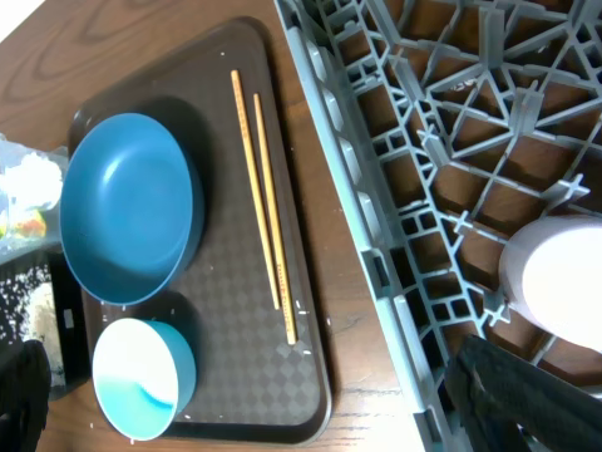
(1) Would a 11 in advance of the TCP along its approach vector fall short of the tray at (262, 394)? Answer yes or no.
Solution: no
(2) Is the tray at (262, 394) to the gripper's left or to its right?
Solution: It's right for the tray at (262, 394).
